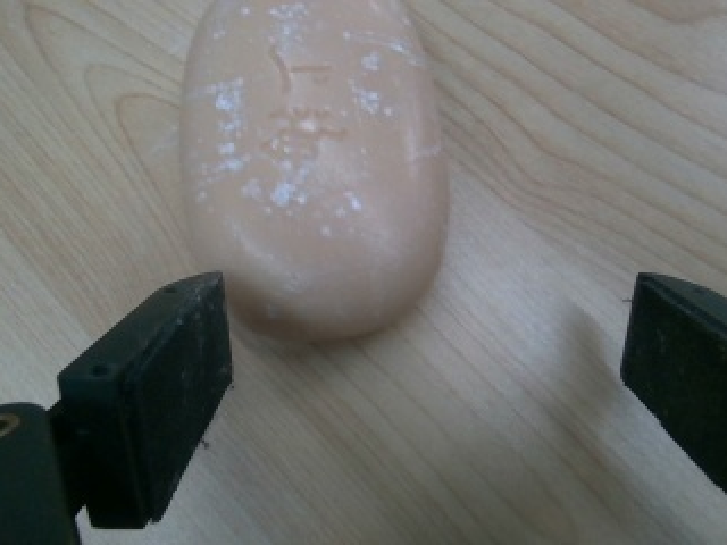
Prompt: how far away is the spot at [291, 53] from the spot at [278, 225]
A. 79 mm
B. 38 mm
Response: B

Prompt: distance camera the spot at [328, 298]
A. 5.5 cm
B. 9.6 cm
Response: B

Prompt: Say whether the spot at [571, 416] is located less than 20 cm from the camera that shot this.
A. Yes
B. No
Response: A

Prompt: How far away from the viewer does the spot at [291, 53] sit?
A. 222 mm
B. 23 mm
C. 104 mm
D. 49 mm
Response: C

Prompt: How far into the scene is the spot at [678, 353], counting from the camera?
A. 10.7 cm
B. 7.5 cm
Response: B

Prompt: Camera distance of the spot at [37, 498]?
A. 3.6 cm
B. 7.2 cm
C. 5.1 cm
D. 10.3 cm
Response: C

